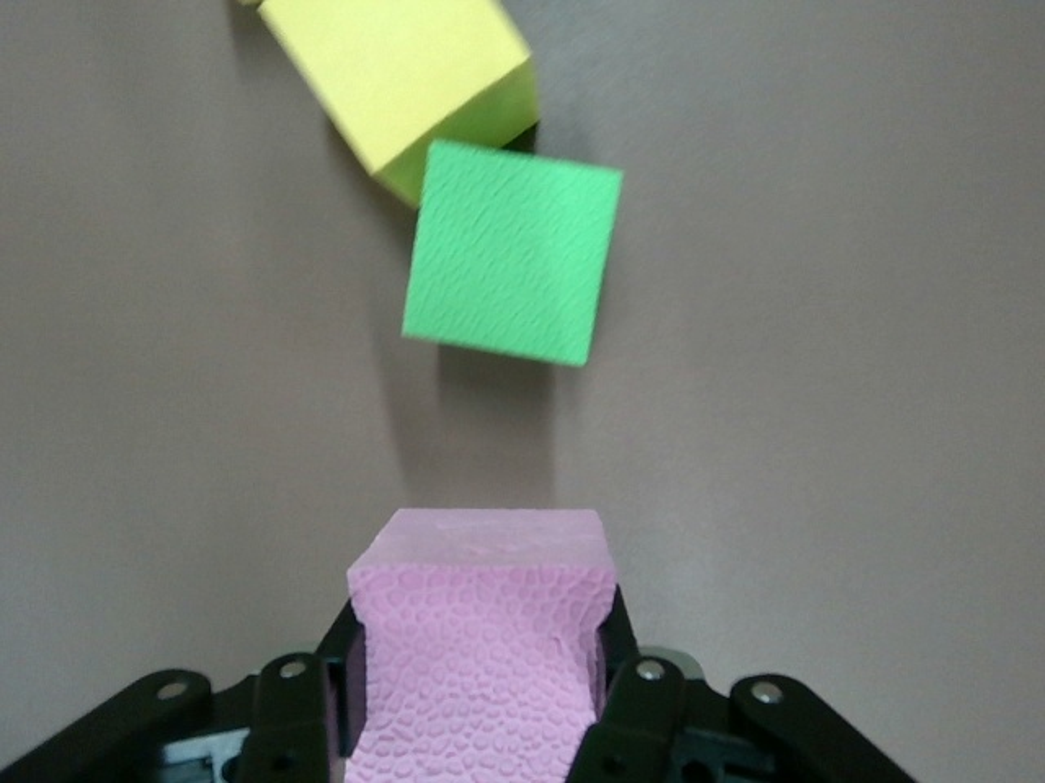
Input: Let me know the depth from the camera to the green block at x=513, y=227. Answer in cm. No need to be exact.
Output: Maybe 20 centimetres.
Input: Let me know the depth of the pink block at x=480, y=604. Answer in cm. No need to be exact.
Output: Maybe 13 centimetres.
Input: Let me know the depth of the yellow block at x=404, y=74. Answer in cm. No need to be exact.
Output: Maybe 19 centimetres.
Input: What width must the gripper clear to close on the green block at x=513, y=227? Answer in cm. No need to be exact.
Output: That'd be about 6 centimetres.
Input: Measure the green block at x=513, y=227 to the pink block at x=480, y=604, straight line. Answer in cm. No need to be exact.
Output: Somewhere around 12 centimetres.
